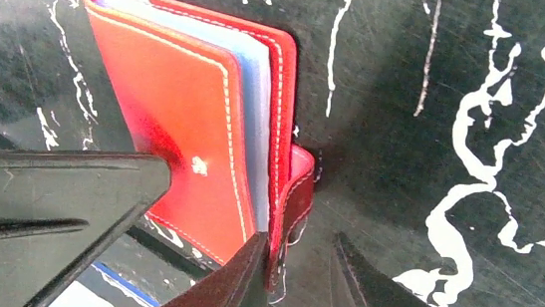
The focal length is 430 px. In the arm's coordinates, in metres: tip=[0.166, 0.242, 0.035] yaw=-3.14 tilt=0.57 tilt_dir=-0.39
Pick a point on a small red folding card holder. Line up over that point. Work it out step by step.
Small red folding card holder: at (174, 74)
Spot straight below the gripper: (328, 200)
Gap right in the picture ≈ -0.042 m
Gap up in the picture ≈ 0.053 m
Picture right, in the arm's axes = (cos(yaw), sin(yaw)) = (cos(-3.14), sin(-3.14)) = (-1.000, -0.002)
Picture up, in the arm's axes = (-sin(yaw), cos(yaw)) = (0.002, -1.000)
Move = gap right * picture right + gap up * picture up = -0.042 * (-1.000, -0.002) + 0.053 * (0.002, -1.000) = (0.042, -0.053) m
Target = tip + move = (0.166, 0.242) + (0.042, -0.053) = (0.208, 0.189) m
Length of the move = sqrt(0.042^2 + (-0.053)^2) = 0.068 m
Lined up to begin with (within 0.02 m)? 0.068 >= 0.02, so no
